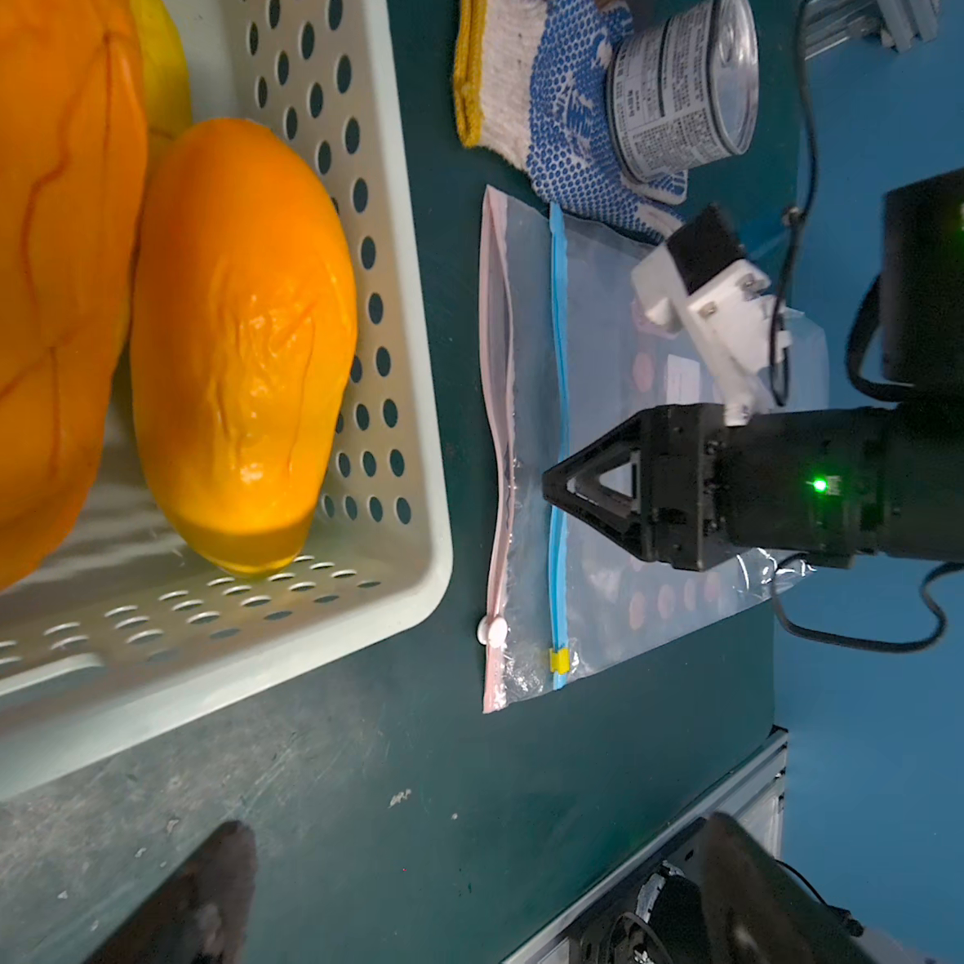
how far is the hand from the tin can at (684, 78) at the finger tips
A rough figure will do. Answer in a sentence. Answer: From the fingertips, the distance to the tin can at (684, 78) comes to 34 centimeters.
Compute the distance along the gripper's forward axis from the finger tips to the white slider at (493, 630). A rough figure will do. Answer in a sentence. Answer: Counting only the direction the gripper points, the white slider at (493, 630) is ahead of the jaw tips by 17 centimeters.
Exercise: find the lateral displacement from the fingertips to the white slider at (493, 630). A rough figure will do. Answer in a sentence. Answer: The sideways correction needed to align the end effector with the white slider at (493, 630) is 1 centimeter right.
What planar nudge makes the fingers point straight at the knitted glove at (549, 95)? A rough figure will do. Answer in a sentence. Answer: To line the gripper up with the knitted glove at (549, 95), it should move 4 centimeters right and 14 centimeters up.
